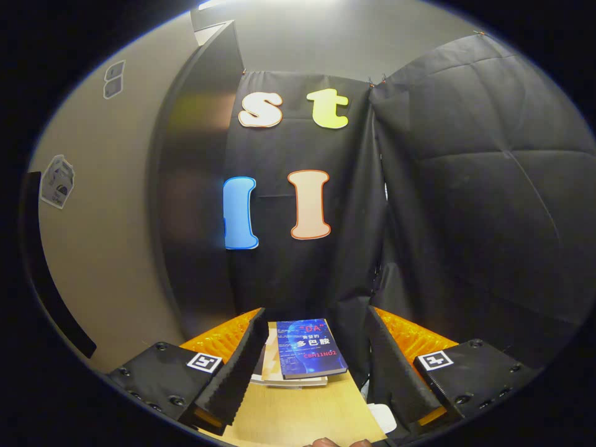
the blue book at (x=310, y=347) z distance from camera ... 468 millimetres
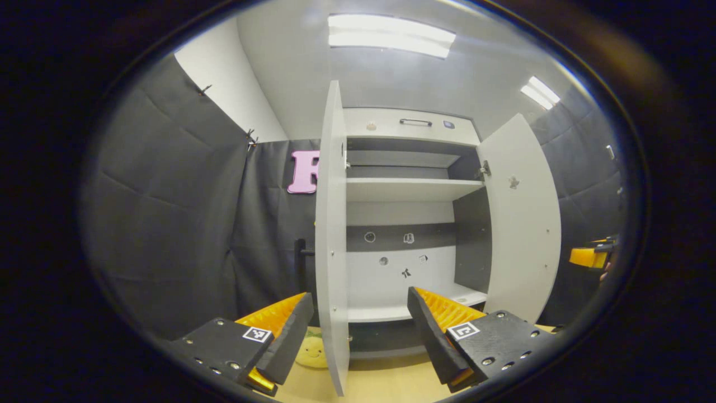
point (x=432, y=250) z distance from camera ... 612 millimetres
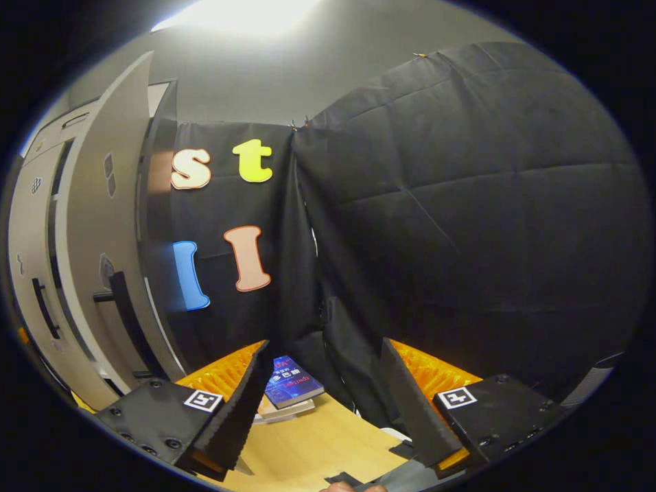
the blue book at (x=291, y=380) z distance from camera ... 579 millimetres
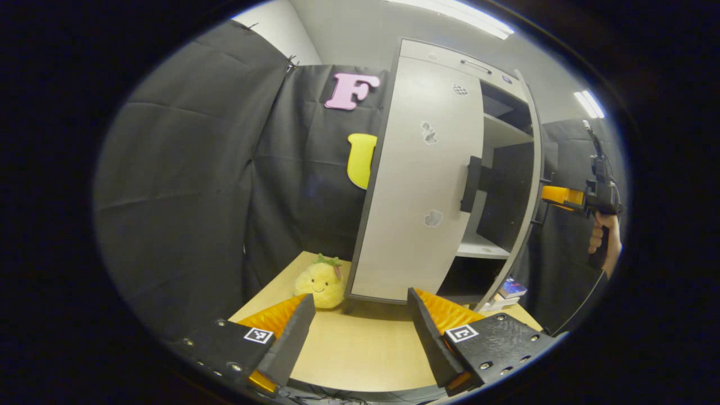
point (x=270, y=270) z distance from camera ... 1019 millimetres
